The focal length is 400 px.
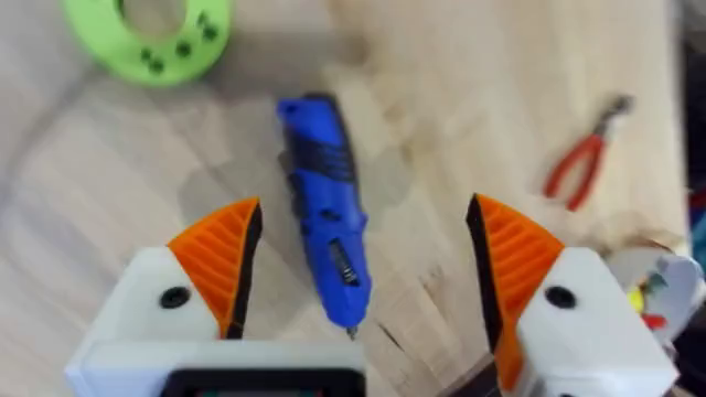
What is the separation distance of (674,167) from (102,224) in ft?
2.050

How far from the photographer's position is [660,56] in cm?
42.8

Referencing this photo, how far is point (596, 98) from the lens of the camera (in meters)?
0.417

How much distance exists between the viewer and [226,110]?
0.949 feet

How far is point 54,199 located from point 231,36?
161 mm

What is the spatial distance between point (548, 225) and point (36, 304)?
1.585ft

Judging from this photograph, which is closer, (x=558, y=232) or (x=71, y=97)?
(x=71, y=97)

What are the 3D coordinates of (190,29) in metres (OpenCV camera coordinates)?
(-0.101, -0.099, 0.244)

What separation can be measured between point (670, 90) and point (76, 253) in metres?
0.598

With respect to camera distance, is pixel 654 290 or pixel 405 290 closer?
pixel 405 290

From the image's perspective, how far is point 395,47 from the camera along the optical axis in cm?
31.8

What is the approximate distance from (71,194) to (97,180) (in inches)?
0.75

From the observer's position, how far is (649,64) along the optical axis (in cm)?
42.6

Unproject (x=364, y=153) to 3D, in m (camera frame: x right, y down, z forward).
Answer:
(0.006, -0.033, 0.342)

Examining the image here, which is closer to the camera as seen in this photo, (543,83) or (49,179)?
(49,179)

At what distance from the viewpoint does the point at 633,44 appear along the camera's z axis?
40.7cm

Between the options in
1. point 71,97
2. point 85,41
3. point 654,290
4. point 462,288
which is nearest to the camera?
point 85,41

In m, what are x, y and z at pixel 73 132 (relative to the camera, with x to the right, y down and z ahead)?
(-0.184, -0.039, 0.260)

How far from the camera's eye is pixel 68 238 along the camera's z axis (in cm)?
28.2

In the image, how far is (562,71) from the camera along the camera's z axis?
0.387m

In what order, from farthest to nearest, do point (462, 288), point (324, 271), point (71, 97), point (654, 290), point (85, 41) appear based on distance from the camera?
1. point (654, 290)
2. point (462, 288)
3. point (324, 271)
4. point (71, 97)
5. point (85, 41)

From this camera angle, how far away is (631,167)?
0.477 metres

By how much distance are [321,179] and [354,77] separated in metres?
0.085
